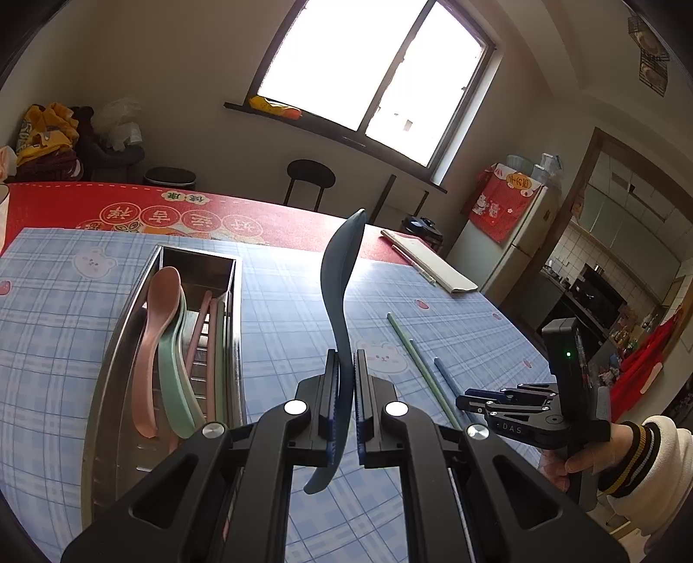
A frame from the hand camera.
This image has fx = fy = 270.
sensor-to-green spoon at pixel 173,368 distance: 6 in
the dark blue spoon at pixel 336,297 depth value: 4 in
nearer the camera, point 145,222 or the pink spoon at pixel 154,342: the pink spoon at pixel 154,342
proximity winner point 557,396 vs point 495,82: point 557,396
